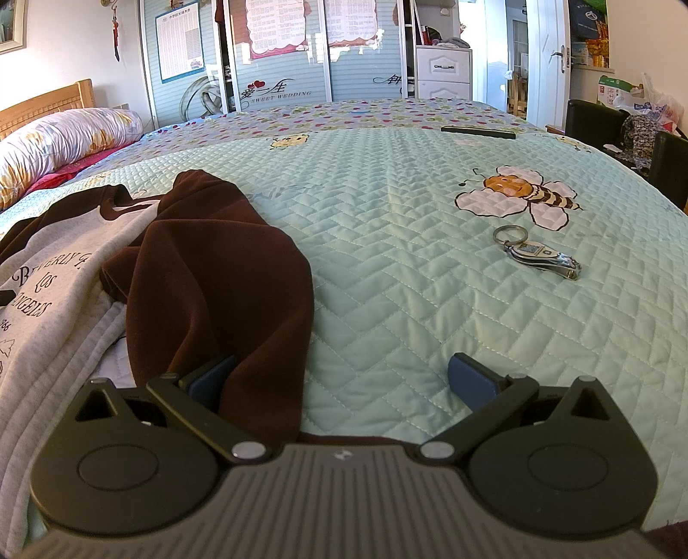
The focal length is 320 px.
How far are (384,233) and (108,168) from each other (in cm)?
88.4

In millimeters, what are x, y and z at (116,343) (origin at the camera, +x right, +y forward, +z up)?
(-129, 146, -33)

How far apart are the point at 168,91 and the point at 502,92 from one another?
9.585 feet

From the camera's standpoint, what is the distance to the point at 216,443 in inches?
2.30

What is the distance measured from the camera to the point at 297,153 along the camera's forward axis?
1.407 ft

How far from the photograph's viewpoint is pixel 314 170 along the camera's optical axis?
0.352 m

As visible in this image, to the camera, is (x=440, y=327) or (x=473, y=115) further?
(x=473, y=115)

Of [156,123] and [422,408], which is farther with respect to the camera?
[156,123]

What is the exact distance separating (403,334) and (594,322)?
0.105 m

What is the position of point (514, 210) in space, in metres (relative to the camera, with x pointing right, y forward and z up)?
(0.143, 0.243, 0.062)

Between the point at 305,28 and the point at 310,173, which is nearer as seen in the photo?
the point at 310,173

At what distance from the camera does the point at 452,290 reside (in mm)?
172

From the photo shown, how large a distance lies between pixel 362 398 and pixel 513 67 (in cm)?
331.2

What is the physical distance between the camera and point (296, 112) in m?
0.900

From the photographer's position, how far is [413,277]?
18.5 cm

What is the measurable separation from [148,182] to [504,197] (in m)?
0.508

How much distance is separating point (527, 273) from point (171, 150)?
2.766 ft

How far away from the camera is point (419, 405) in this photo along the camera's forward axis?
0.399 ft

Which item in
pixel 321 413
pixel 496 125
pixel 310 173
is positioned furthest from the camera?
pixel 496 125

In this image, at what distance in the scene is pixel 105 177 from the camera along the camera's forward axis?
0.582 metres

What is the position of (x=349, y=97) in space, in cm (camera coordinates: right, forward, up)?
(2.0, 181.0, 118.5)

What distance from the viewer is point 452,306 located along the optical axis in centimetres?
16.4

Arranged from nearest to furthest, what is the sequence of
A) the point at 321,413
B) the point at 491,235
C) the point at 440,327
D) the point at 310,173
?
the point at 321,413, the point at 440,327, the point at 491,235, the point at 310,173
